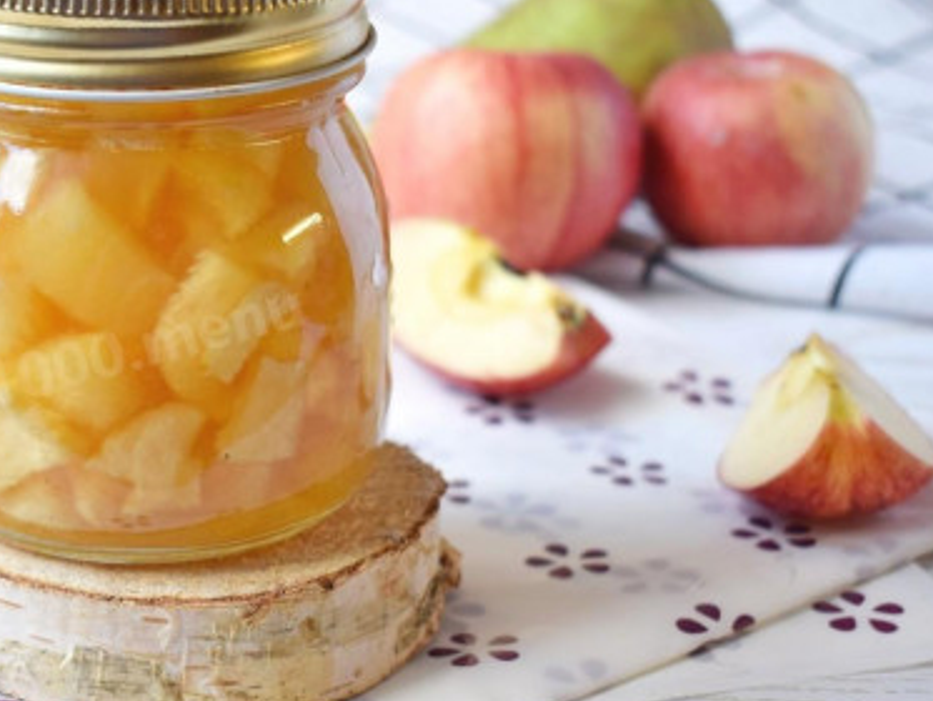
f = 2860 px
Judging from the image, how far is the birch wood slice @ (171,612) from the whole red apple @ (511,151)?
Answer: 23.2 cm
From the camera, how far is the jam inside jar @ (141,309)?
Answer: 44.5 cm
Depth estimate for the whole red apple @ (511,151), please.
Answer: 65.6 cm
